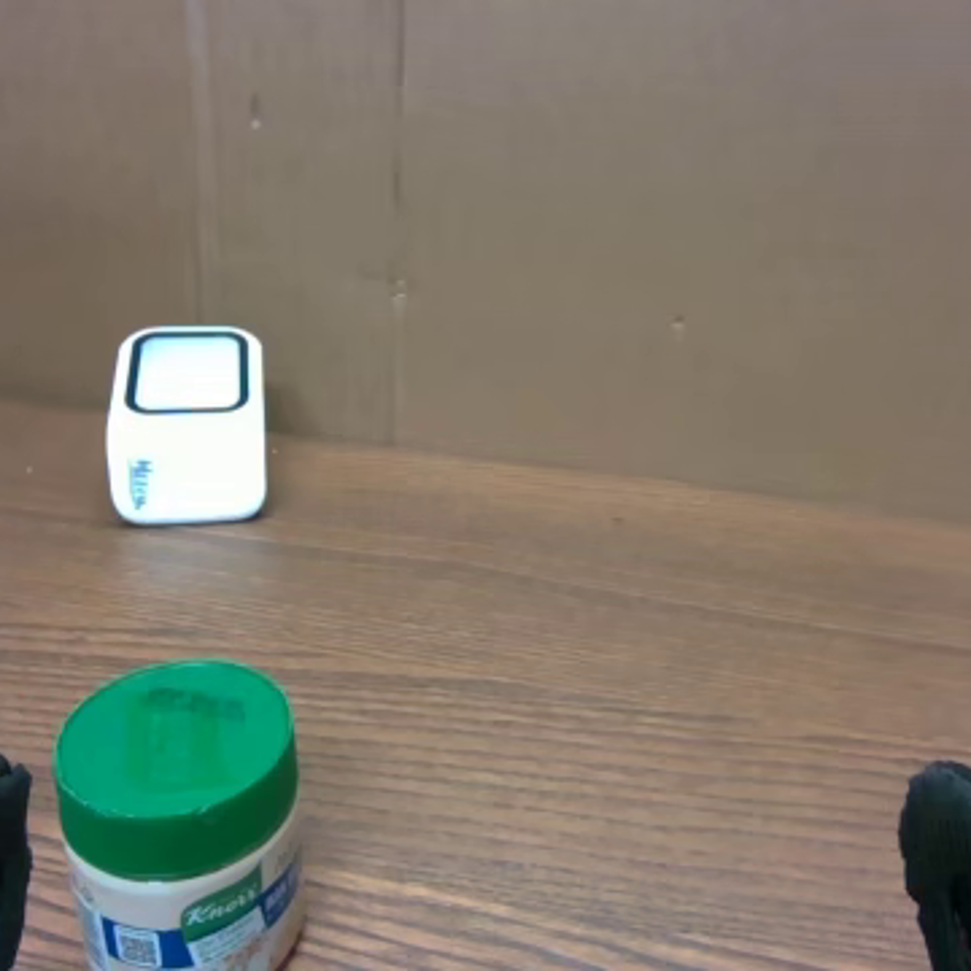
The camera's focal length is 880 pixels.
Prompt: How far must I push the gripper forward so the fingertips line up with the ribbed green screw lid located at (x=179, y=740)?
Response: Roughly 12.2 centimetres ahead of the tips.

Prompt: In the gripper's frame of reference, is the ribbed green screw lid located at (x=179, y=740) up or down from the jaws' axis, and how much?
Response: The gripper should go 9.8 centimetres down.

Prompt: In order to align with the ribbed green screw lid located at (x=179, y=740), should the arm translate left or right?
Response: Left, that's it.

